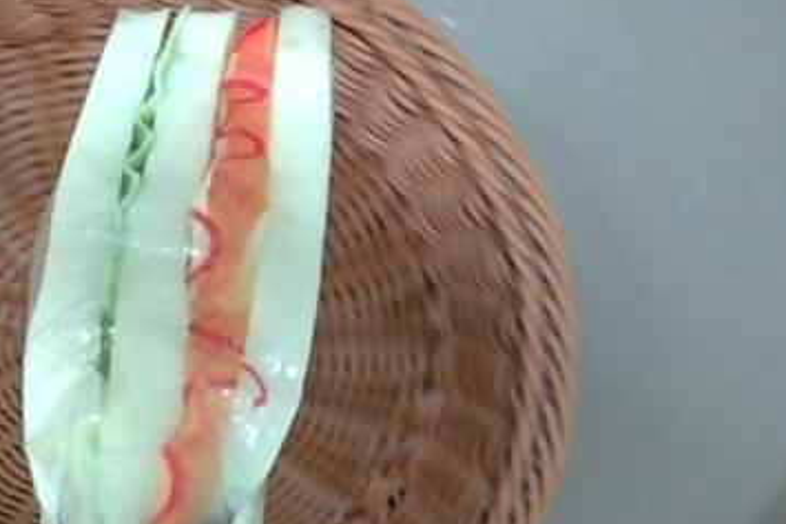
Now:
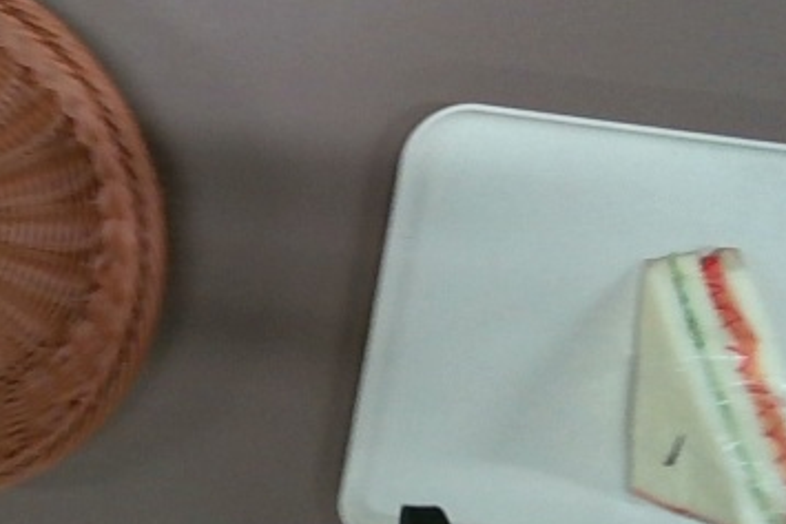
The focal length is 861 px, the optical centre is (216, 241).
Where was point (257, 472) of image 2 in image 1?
out of view
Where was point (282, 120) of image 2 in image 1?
[704, 382]
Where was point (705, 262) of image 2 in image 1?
out of view
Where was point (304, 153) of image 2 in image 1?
[713, 435]
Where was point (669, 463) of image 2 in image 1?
out of view
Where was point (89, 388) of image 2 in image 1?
out of view
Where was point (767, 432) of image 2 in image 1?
out of view
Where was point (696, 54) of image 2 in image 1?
out of view
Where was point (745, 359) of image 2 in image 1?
out of view
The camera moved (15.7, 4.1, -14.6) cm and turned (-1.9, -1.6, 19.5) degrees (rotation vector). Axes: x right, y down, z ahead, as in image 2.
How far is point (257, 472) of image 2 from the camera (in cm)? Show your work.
Same point in image 1: out of view, so can't triangulate
Depth ≈ 50.8 cm
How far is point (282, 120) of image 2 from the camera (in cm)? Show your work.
Same point in image 1: (704, 382)
Lens distortion: small
Without the rotation = (704, 382) rotated by (1.9, 1.6, -19.5) degrees = (750, 178)
Disparity in x = 750 − 282 = 468 px
Pixels from centre = 750 − 216 = 534 px
Depth = (focal length × move right − pixels from centre × move ahead) ÷ disparity = (861 × 15.7 − 534 × (-14.6)) ÷ 468 = (13517.7 − (-7796.4)) ÷ 468 = 21314.1 ÷ 468 = 45.5 cm
